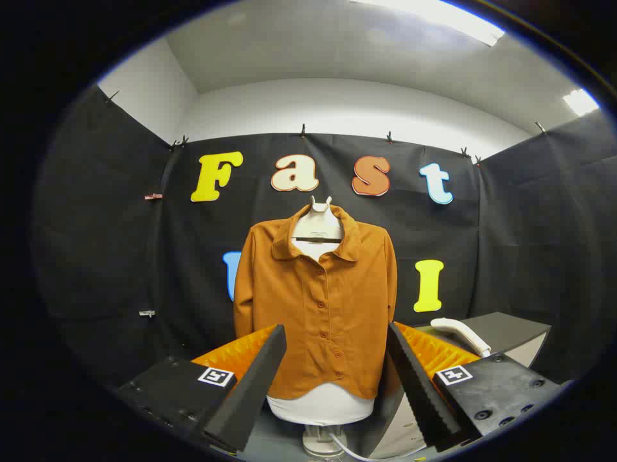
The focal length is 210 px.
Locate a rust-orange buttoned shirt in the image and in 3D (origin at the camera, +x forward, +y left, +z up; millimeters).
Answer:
(317, 308), at (487, -19, -219)

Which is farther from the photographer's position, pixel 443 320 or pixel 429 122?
pixel 429 122

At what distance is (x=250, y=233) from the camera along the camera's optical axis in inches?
21.98

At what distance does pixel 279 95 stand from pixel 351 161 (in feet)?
3.19

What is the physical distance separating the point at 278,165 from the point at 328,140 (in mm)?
322

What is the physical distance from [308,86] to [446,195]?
4.737 feet

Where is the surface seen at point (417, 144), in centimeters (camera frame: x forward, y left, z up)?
(107.4, -64.9, 63.0)

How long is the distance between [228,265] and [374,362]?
2.375 feet

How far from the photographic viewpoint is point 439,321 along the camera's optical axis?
50.8 cm

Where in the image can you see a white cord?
(339, 443)

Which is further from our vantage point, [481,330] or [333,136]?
[333,136]

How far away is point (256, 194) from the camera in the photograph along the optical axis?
37.89 inches

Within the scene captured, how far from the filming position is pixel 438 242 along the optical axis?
3.116 feet

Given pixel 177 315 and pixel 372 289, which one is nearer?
pixel 372 289

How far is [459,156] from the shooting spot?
1.05 meters

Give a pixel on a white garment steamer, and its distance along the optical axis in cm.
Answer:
[461, 333], 38.8 cm

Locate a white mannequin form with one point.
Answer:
(317,221)

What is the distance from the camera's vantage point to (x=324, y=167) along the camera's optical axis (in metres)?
1.01

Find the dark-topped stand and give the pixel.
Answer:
(510,330)

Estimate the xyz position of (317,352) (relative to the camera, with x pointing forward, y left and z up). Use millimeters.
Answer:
(452, -12, -354)

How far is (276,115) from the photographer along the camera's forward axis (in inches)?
49.50

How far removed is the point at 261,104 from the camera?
1286 mm
